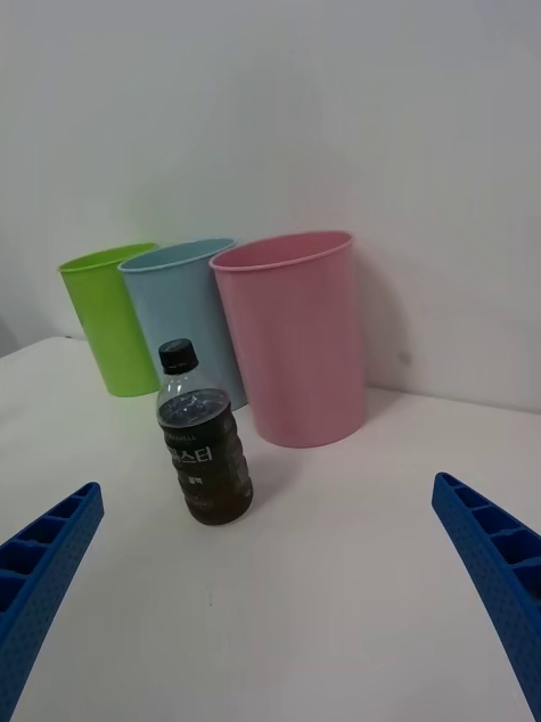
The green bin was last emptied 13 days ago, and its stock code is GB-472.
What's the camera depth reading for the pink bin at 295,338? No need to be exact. 475 millimetres
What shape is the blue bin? A rounded, tapered cylinder, wider at the top
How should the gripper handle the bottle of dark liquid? Grip it gently around the middle and keep it upright so it doesn't get crushed or spill.
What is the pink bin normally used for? It is normally used for collecting trash or other waste.
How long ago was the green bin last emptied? 13 days ago
